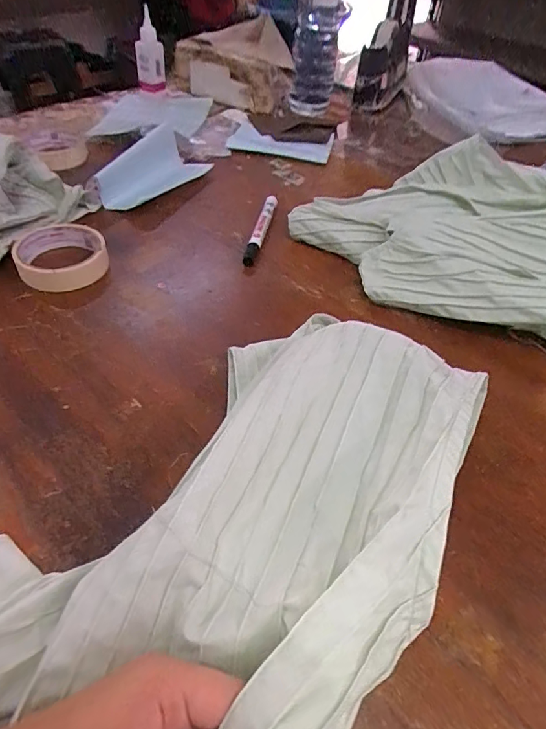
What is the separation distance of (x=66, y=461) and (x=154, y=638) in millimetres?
159

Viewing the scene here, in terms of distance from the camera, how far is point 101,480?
0.319m

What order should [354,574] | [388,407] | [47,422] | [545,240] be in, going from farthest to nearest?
[545,240] → [47,422] → [388,407] → [354,574]

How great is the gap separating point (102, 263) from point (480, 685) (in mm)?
463

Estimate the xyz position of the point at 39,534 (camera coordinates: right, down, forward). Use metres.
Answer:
(-0.150, 0.109, 0.288)

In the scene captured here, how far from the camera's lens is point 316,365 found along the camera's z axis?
0.317 meters

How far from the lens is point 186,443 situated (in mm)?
342

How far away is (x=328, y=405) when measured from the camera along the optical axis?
0.301 m

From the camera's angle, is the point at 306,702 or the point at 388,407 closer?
the point at 306,702

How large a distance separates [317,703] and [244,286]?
1.222ft

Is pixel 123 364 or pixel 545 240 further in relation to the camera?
pixel 545 240

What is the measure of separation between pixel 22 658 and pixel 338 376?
24.0cm

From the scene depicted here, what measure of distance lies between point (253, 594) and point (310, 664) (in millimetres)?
46

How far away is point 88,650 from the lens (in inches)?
8.20

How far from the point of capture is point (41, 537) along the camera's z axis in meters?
0.287

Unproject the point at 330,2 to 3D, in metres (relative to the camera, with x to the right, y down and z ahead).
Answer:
(0.087, -0.549, 0.677)

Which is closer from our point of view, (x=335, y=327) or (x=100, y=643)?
(x=100, y=643)

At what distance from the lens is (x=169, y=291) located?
466 mm

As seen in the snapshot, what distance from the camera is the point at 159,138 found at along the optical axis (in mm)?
618

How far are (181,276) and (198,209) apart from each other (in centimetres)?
14.1

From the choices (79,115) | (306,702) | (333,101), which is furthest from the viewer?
(333,101)

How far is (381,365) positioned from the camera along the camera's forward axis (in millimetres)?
325

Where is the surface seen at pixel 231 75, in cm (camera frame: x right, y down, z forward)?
(-7.1, -49.5, 76.4)
